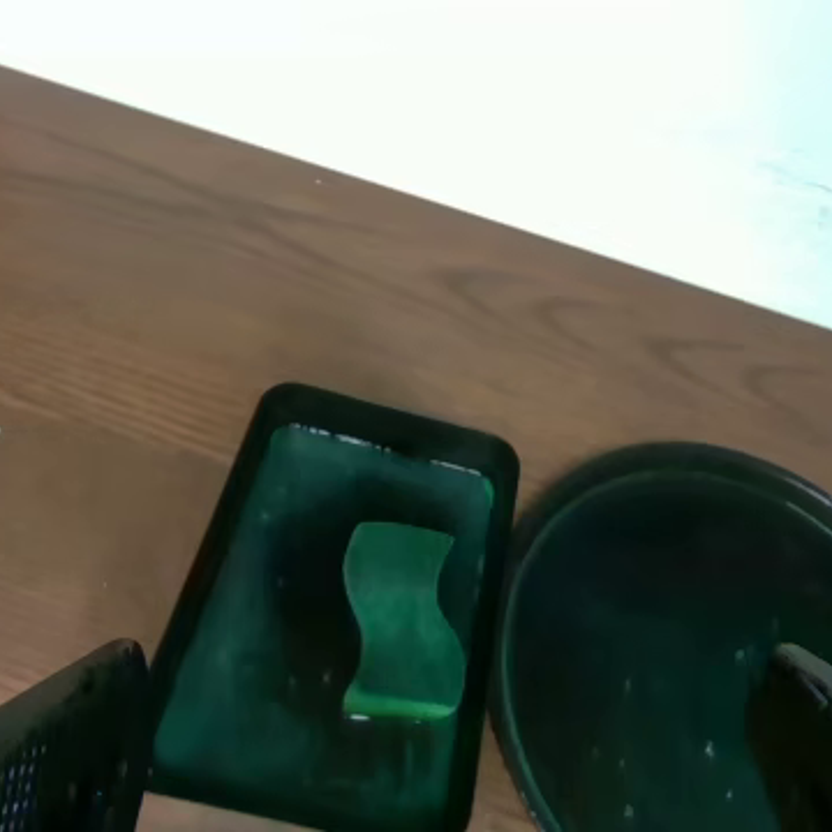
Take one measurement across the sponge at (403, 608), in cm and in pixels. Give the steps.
Real span ~ 11.6 cm
Opposite edges: (403, 525), (403, 717)
Apparent span = 717 - 525 = 192 px
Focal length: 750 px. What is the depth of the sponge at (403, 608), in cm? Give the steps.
Depth = focal length * real span / apparent span = 750 * 11.6 / 192 = 45.3 cm
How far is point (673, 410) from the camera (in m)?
0.64
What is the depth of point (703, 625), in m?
0.53
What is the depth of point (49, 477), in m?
0.49
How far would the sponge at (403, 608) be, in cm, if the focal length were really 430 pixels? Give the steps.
Depth = focal length * real span / apparent span = 430 * 11.6 / 192 = 26.0 cm
